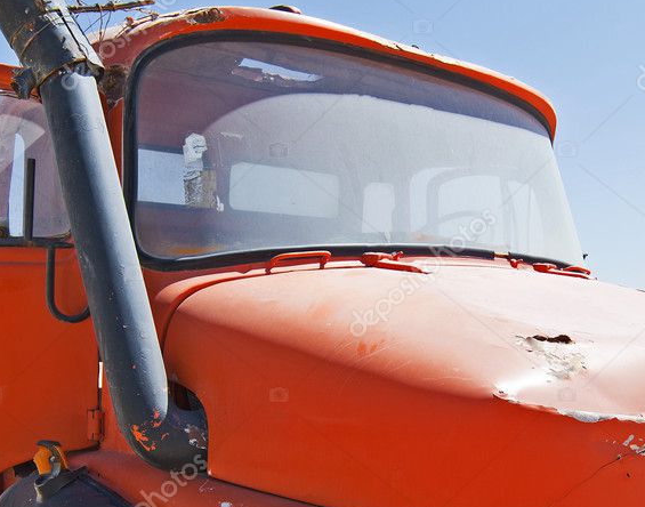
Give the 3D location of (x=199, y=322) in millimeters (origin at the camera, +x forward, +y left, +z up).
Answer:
(2596, 355, -201)

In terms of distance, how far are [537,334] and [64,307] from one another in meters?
1.68

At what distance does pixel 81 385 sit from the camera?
3.09m

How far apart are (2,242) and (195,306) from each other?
0.99 meters

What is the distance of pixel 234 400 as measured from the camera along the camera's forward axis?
244 cm

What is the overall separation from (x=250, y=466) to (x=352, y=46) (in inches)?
64.7

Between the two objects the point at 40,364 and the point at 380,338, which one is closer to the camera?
the point at 380,338

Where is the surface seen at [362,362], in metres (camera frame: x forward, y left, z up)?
(2.20, -0.10, -0.27)

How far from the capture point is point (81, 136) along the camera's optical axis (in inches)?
107

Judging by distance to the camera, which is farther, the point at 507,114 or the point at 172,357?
the point at 507,114

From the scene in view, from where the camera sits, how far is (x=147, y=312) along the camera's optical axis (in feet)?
8.33

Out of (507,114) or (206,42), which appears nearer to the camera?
(206,42)

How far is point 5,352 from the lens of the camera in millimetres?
3242

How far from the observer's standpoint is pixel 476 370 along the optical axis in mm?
2058

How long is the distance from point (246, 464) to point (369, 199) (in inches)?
43.7

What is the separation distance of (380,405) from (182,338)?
76 centimetres

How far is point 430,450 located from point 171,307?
3.36 feet

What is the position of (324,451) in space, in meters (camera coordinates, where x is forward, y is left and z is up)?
(2.21, -0.01, -0.49)

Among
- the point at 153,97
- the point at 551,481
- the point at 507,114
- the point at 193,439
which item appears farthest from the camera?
the point at 507,114

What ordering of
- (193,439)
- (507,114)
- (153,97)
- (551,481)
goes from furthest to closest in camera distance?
(507,114) > (153,97) > (193,439) > (551,481)

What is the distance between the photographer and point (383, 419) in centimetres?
211

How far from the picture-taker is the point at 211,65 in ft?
10.1

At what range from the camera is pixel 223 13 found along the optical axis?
309 cm
